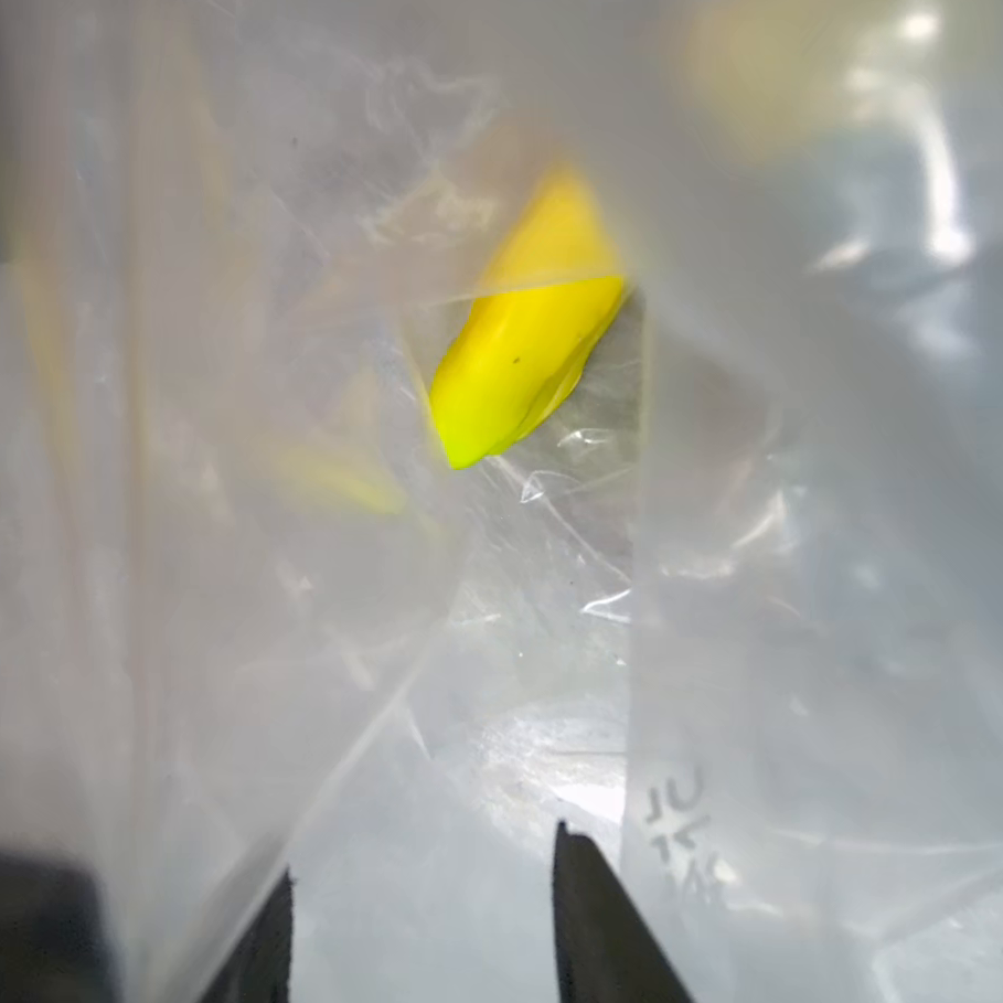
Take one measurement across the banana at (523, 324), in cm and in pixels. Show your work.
Real size ≈ 3.7 cm
Opposite edges: (476, 297), (585, 360)
Size in the image = √((585 − 476)² + (360 − 297)²) = 126 px
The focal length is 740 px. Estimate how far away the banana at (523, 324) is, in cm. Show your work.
Depth = focal length × real size / size in the image = 740 × 3.7 / 126 = 21.7 cm
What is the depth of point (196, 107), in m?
0.35
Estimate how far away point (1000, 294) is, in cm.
19.9
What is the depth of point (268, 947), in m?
0.08
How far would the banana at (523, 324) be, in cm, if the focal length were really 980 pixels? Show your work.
Depth = focal length × real size / size in the image = 980 × 3.7 / 126 = 28.8 cm
